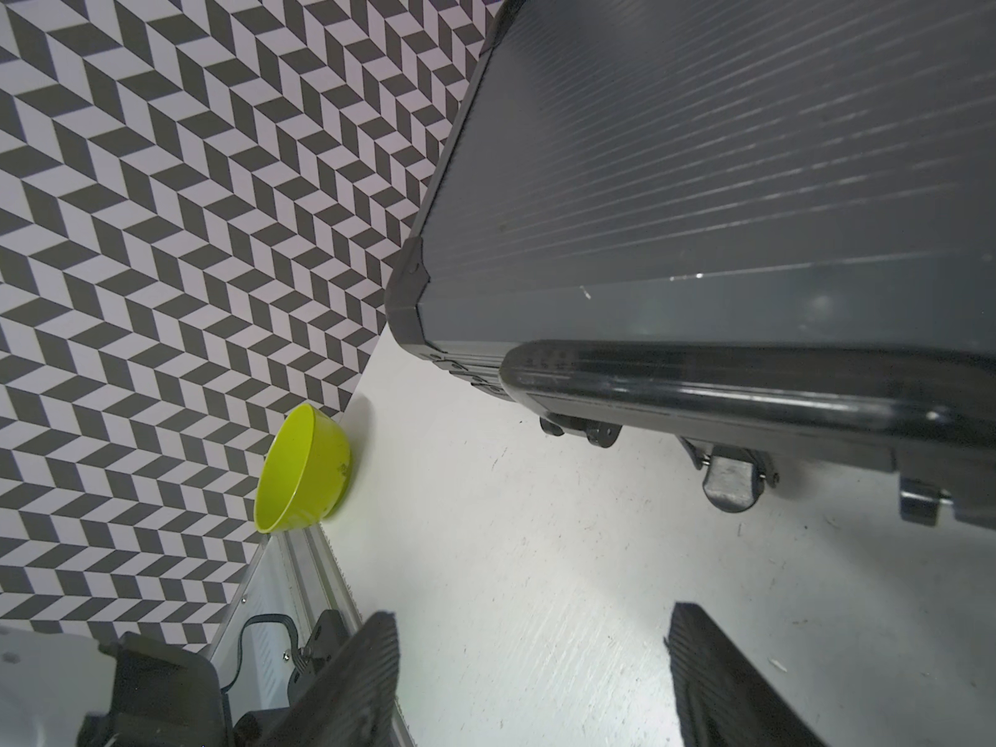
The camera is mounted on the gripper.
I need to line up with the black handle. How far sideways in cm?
4.5 right
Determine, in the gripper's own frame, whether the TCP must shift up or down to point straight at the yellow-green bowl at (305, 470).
down
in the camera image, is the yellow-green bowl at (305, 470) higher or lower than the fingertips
higher
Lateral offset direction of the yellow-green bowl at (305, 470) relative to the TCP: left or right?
left
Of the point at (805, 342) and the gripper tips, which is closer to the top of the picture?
the point at (805, 342)
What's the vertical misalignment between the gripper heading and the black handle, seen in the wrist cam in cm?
5.1 up
